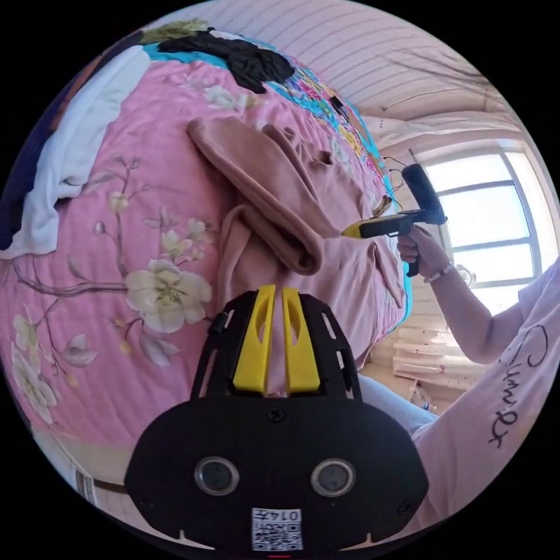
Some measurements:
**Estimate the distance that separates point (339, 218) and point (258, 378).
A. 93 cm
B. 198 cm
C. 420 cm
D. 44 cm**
D.

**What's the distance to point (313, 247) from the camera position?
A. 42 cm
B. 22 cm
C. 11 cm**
B.

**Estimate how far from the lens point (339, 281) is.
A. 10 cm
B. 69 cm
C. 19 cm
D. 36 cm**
D.

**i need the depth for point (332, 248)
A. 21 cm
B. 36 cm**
B.

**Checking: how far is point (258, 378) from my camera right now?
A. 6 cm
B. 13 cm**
A.

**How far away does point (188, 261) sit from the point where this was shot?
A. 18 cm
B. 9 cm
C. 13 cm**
A.

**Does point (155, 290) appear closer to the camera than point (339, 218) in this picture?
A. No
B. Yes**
B.

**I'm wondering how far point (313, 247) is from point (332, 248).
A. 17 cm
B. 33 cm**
A.

